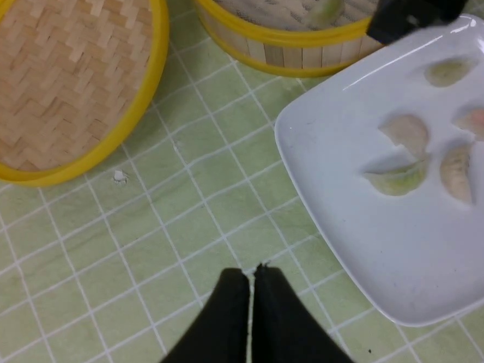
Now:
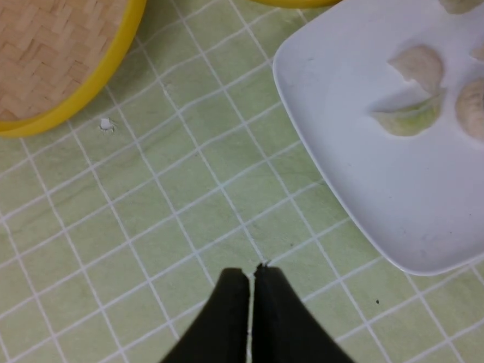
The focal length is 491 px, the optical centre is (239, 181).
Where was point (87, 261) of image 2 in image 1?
[95, 305]
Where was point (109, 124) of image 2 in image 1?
[122, 176]
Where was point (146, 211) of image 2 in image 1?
[153, 258]
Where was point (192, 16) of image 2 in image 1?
[202, 81]
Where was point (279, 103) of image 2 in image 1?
[279, 162]
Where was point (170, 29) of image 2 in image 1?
[182, 91]
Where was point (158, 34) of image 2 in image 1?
[170, 96]
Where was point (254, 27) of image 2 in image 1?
[258, 93]
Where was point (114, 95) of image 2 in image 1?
[127, 150]
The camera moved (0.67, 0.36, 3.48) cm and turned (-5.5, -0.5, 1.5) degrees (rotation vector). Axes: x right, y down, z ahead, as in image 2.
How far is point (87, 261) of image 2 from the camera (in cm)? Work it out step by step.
Same point in image 1: (95, 305)
Lens distortion: small
Corrected for the turn = (95, 305) rotated by (5.5, 0.5, -1.5) degrees = (105, 259)
Shift in x = 105 - 87 = 18 px
Pixels from centre = 105 - 239 = -134 px
Depth = (focal length * move right - pixels from centre * move ahead) / shift = (491 * 0.67 - (-134) * 3.48) / 18 = (328.97 - (-466.32)) / 18 = 795.29 / 18 = 44.2 cm
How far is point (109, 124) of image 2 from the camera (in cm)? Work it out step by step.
Same point in image 1: (122, 176)
Lens distortion: small
Corrected for the turn = (122, 176) rotated by (5.5, 0.5, -1.5) degrees = (125, 132)
Shift in x = 125 - 109 = 16 px
Pixels from centre = 125 - 239 = -114 px
Depth = (focal length * move right - pixels from centre * move ahead) / shift = (491 * 0.67 - (-114) * 3.48) / 16 = (328.97 - (-396.72)) / 16 = 725.69 / 16 = 45.4 cm
